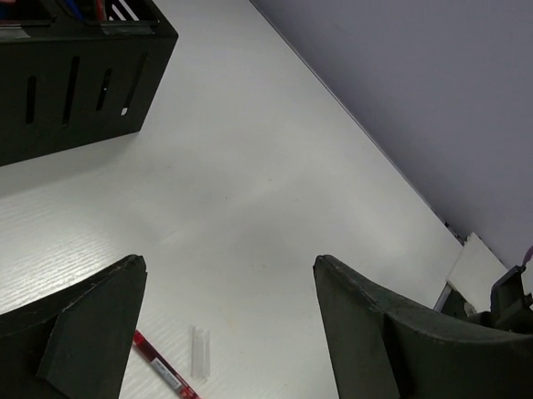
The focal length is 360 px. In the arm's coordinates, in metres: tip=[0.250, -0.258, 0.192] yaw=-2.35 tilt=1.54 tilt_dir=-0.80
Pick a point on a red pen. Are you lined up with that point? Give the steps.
Red pen: pixel (152, 354)
Going straight down, the gripper lands at: (129, 366)
Error right in the picture ≈ 0.016 m
Error up in the picture ≈ 0.011 m
Picture right, in the arm's axes = (cos(yaw), sin(yaw)) = (cos(-2.35), sin(-2.35)) = (-0.703, -0.711)
Picture up, in the arm's axes = (-sin(yaw), cos(yaw)) = (0.711, -0.703)
Move = error right × picture right + error up × picture up = 0.016 × (-0.703, -0.711) + 0.011 × (0.711, -0.703) = (-0.003, -0.019) m
Target = tip + move = (0.250, -0.258) + (-0.003, -0.019) = (0.247, -0.277) m
Distance to move = √((-0.003)² + (-0.019)²) = 0.019 m
Lined up (within 0.02 m)? 0.019 < 0.02, so yes
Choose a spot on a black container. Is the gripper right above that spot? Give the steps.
Black container: pixel (44, 82)
Going straight down, the gripper lands at: (129, 366)
Error right in the picture ≈ -0.116 m
Error up in the picture ≈ 0.165 m
Picture right, in the arm's axes = (cos(yaw), sin(yaw)) = (cos(-2.35), sin(-2.35)) = (-0.703, -0.711)
Picture up, in the arm's axes = (-sin(yaw), cos(yaw)) = (0.711, -0.703)
Move = error right × picture right + error up × picture up = -0.116 × (-0.703, -0.711) + 0.165 × (0.711, -0.703) = (0.199, -0.034) m
Target = tip + move = (0.250, -0.258) + (0.199, -0.034) = (0.449, -0.292) m
Distance to move = √(0.199² + (-0.034)²) = 0.202 m
Lined up (within 0.02 m)? 0.202 ≥ 0.02, so no
